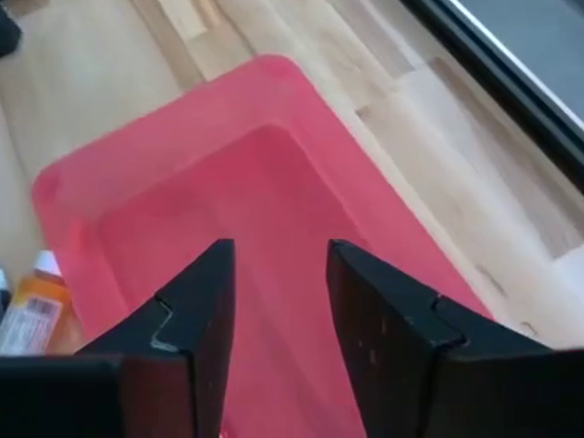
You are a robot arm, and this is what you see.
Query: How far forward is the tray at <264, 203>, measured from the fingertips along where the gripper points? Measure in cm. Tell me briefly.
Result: 20.6 cm or so.
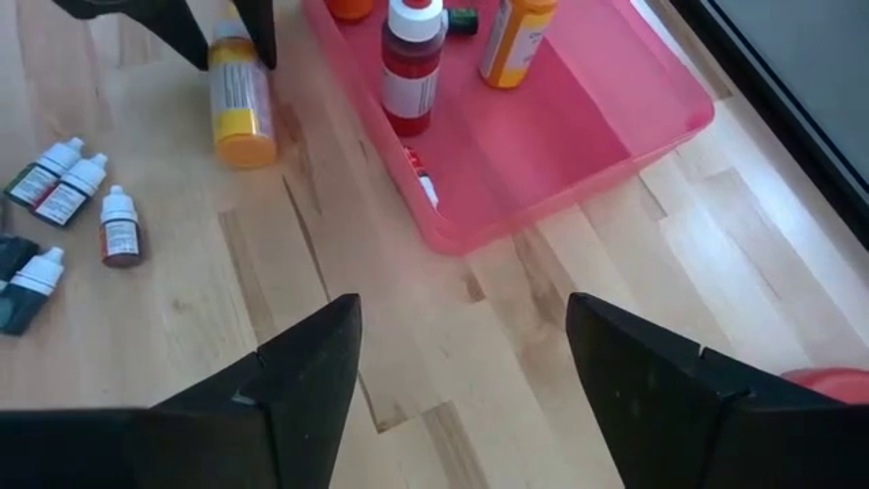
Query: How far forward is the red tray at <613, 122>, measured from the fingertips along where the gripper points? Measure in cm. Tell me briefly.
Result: 24.1 cm or so.
